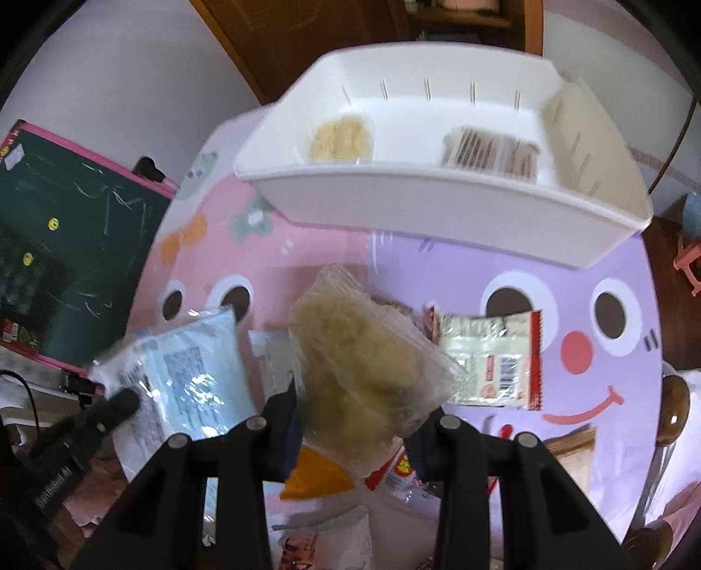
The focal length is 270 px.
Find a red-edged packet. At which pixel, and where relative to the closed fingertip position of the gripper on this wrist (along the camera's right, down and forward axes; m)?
(490, 359), offset (0.089, 0.000, 0.025)

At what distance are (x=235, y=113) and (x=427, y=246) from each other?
144.1 cm

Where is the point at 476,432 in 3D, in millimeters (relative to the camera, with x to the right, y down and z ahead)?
(38, 40, 69)

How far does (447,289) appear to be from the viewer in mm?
193

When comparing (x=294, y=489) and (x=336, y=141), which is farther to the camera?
(x=336, y=141)

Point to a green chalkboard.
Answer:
(65, 250)

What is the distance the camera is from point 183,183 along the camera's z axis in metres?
0.383

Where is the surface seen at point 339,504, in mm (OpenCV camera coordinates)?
(-9, 154, 162)

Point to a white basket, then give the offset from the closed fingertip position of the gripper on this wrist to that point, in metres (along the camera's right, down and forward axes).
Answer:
(438, 205), offset (0.055, -0.099, 0.030)

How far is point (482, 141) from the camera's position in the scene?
0.574ft

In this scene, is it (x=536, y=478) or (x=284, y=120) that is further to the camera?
(x=284, y=120)

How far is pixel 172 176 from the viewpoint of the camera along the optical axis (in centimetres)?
81.3

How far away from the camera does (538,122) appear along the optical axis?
214 mm

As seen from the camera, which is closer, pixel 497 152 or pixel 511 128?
pixel 497 152

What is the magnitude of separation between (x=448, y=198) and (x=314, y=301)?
4.39 inches

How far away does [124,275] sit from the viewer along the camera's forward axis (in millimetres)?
463

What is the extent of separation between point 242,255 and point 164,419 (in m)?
0.183

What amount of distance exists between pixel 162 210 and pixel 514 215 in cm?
73.7

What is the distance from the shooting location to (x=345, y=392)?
0.082 m

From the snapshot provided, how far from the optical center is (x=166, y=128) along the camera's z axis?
0.710m
